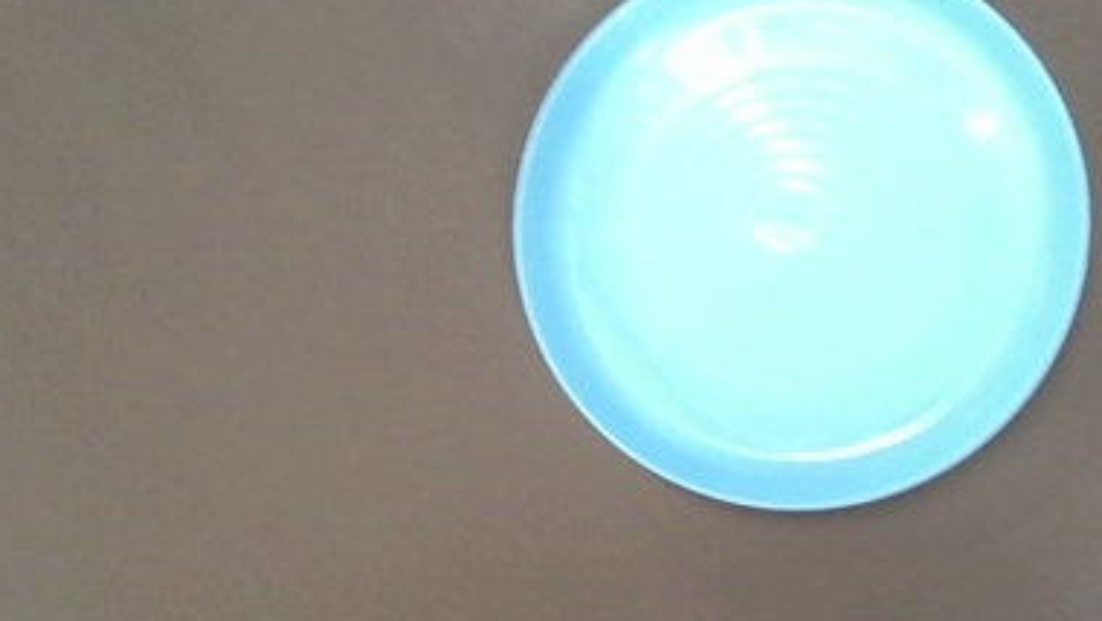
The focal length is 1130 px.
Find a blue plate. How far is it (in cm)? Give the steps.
Pixel: (804, 224)
Endpoints: (514, 226), (1088, 226)
Span in the image = 1088 − 514 = 574 px
Actual span ≈ 18.7 cm
Depth = focal length × actual span / span in the image = 1130 × 18.7 / 574 = 36.8 cm
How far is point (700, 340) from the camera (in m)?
0.388
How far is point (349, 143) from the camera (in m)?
0.411
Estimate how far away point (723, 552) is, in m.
0.394
